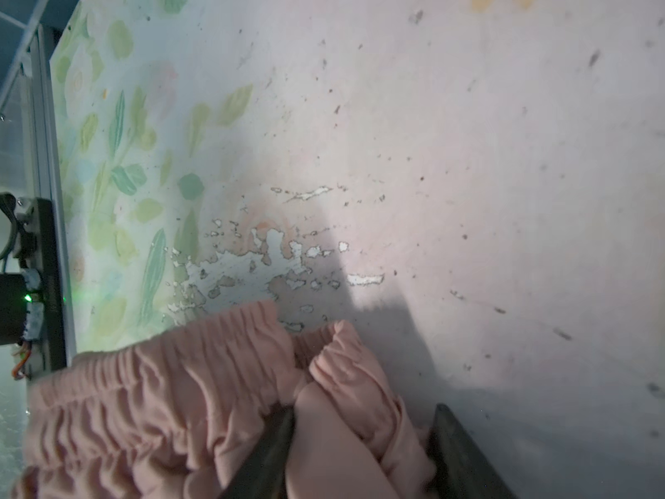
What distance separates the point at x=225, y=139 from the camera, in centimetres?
16.8 cm

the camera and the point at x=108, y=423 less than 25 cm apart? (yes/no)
yes

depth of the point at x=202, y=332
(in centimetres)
10.1 cm

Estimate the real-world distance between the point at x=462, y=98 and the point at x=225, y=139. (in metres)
0.128 m

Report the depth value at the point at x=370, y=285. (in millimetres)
111 mm

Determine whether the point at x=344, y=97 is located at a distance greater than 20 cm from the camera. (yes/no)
no

